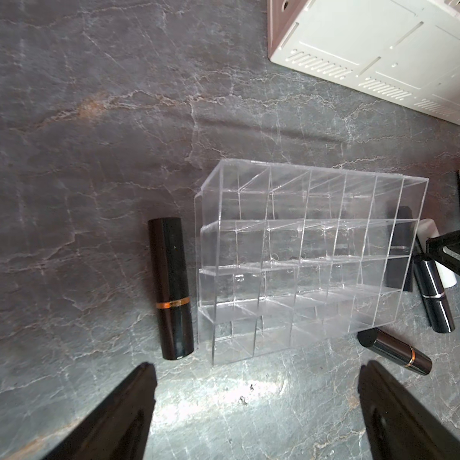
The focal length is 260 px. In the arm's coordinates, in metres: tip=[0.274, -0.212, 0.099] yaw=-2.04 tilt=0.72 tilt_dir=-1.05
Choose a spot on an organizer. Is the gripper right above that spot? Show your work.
Organizer: pixel (305, 234)
Spot straight below the gripper: (201, 322)
Offset right in the image ≈ 0.086 m
Offset up in the image ≈ 0.059 m
Image right, in the arm's axes = (cos(yaw), sin(yaw)) = (cos(-2.04), sin(-2.04)) = (-0.452, -0.892)
Image up, in the arm's axes = (-sin(yaw), cos(yaw)) = (0.892, -0.452)
Move = offset right · image right + offset up · image up = 0.086 · (-0.452, -0.892) + 0.059 · (0.892, -0.452) = (0.014, -0.103) m
Goal = tip + move = (0.274, -0.212) + (0.014, -0.103) = (0.288, -0.315) m
Length of the move = √(0.014² + (-0.103)²) = 0.104 m
Lined up (within 0.02 m)? 0.104 ≥ 0.02, so no
